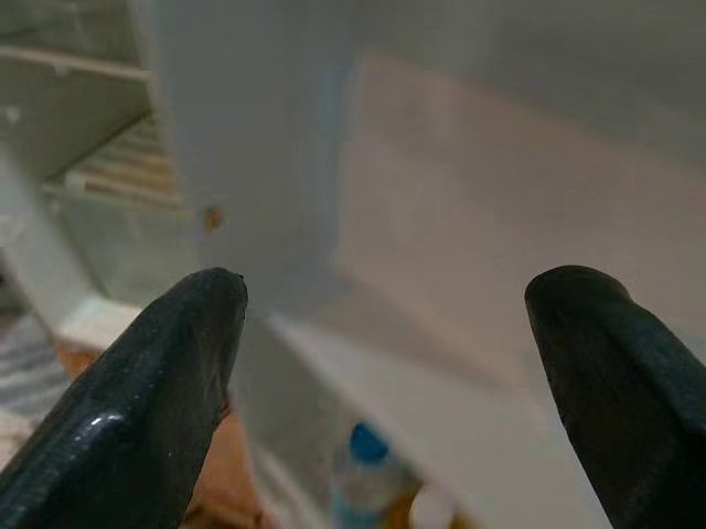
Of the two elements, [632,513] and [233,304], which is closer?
[632,513]

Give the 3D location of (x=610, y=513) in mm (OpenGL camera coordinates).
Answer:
(44, -41, -72)

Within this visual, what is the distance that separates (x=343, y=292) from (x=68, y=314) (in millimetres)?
628

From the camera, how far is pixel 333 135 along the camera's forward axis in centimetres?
22.7

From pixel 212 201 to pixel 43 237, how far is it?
536 millimetres

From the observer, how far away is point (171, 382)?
0.210 ft

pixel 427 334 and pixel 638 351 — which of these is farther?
pixel 427 334

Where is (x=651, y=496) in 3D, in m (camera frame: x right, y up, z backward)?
(0.044, -0.034, -0.063)

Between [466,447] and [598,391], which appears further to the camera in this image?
[466,447]

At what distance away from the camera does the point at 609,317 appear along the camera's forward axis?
7.3 cm

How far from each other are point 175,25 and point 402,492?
32.8 centimetres

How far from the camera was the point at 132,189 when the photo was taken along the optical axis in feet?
1.87

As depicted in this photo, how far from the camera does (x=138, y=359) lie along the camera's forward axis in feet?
0.20

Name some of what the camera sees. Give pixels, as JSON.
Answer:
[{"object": "blue cap", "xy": [367, 443]}]

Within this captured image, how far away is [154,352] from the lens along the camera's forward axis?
0.06 m

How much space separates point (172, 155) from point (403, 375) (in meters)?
0.16

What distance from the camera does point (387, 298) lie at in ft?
0.84

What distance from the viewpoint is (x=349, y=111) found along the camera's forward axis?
215 mm
